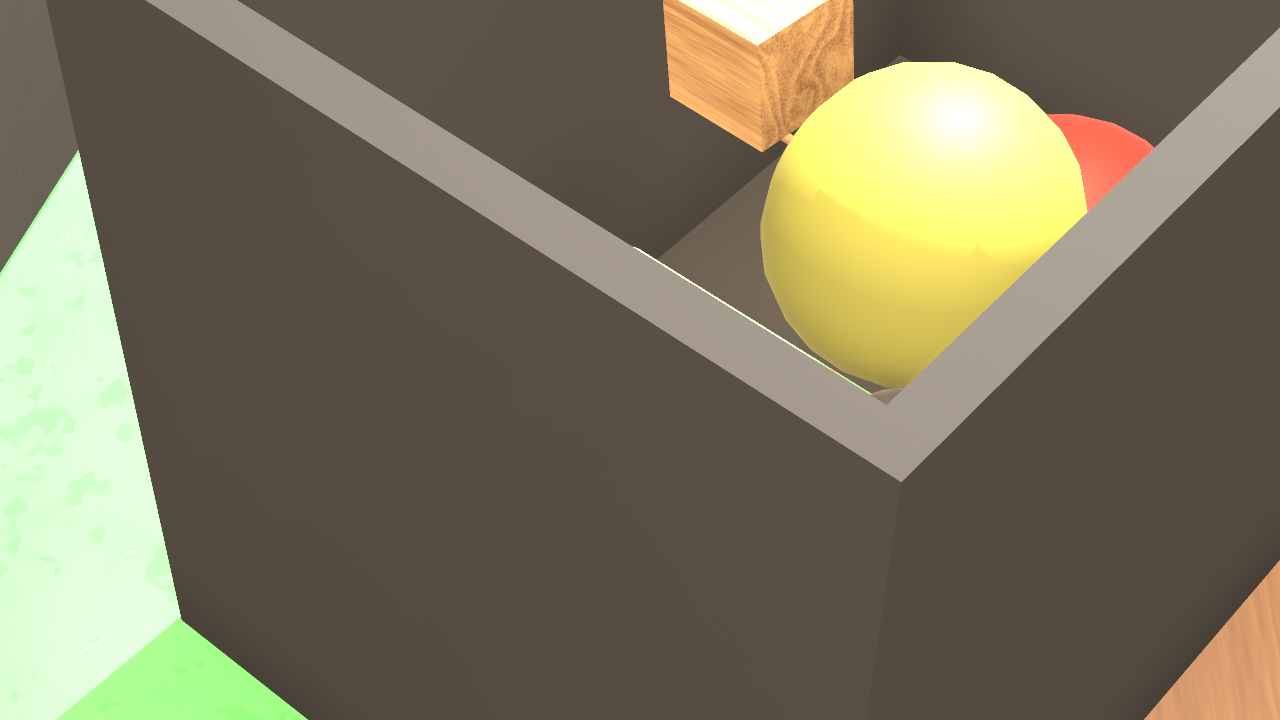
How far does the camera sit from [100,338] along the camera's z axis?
2.239ft

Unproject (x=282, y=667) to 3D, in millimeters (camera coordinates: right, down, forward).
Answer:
(-86, 74, 589)

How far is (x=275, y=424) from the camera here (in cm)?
50.9

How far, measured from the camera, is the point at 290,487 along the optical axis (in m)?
0.523

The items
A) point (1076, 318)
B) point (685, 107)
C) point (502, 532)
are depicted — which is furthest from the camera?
point (685, 107)

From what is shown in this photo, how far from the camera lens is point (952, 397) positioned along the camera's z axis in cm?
38.0

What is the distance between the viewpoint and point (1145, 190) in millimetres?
411

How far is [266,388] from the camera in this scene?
50.2 cm

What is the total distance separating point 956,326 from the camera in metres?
0.538

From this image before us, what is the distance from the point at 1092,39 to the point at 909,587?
0.339 meters

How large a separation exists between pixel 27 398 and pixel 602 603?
0.266m

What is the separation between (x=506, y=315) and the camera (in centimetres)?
41.9

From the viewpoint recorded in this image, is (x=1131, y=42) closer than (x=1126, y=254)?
No

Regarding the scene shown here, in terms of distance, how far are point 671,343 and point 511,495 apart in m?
0.079

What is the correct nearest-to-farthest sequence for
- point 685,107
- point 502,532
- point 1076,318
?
point 1076,318 → point 502,532 → point 685,107

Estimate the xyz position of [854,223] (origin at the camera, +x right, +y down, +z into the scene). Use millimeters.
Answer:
(47, -30, 534)

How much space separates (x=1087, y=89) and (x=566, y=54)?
7.25 inches

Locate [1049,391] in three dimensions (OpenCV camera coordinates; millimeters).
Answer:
(67, 5, 404)

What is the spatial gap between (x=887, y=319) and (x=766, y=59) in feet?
0.210

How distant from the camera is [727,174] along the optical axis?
2.319 ft

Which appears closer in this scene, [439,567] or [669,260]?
[439,567]

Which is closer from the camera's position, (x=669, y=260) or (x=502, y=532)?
(x=502, y=532)

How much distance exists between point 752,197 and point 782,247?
0.168 metres
